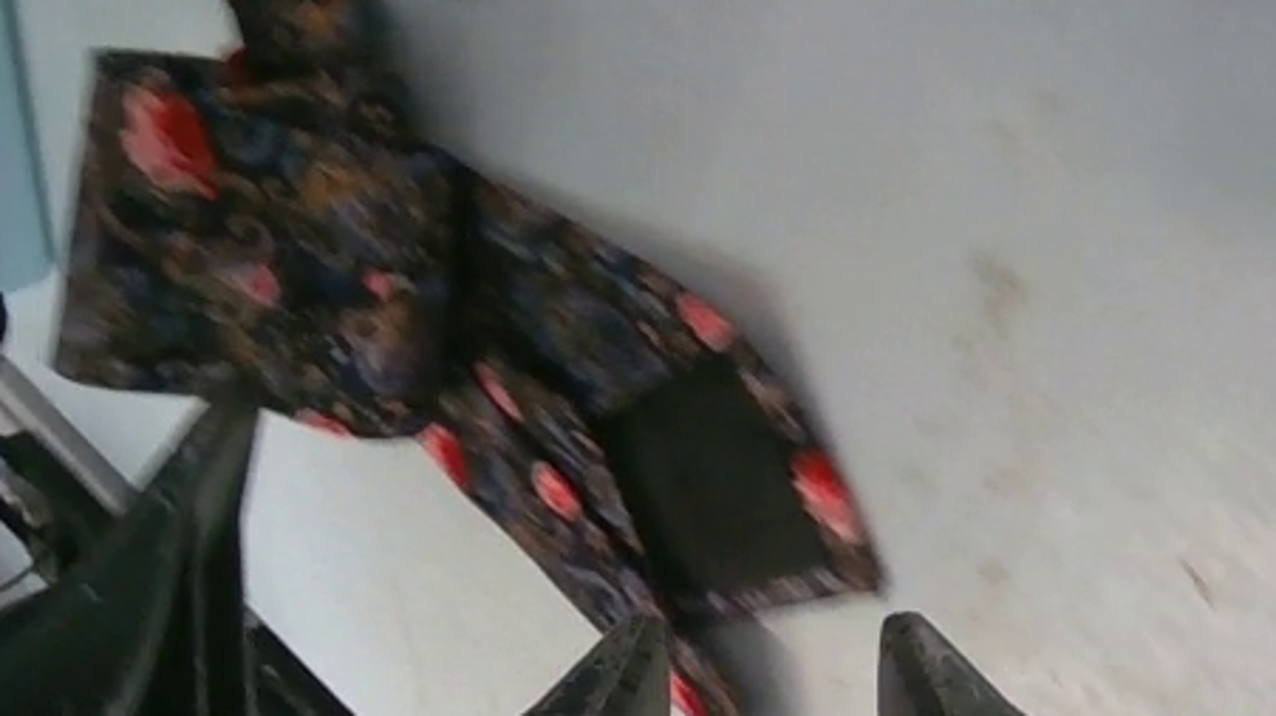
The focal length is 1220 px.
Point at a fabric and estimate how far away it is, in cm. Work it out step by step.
Position in the image: (301, 264)
Edges: (92, 99), (877, 567)
Apparent size = sqrt((877 - 92)**2 + (567 - 99)**2) = 914 px
Real size ~ 17.5 cm
Distance = focal length * real size / apparent size = 1220 * 17.5 / 914 = 23.4 cm
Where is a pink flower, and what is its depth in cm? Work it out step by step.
Position in the image: (168, 145)
Edges: (164, 187), (177, 95)
Apparent size = sqrt((177 - 164)**2 + (187 - 95)**2) = 93 px
Real size ~ 1.7 cm
Distance = focal length * real size / apparent size = 1220 * 1.7 / 93 = 22.3 cm
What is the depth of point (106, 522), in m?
0.48
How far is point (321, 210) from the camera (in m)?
0.23
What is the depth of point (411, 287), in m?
0.24
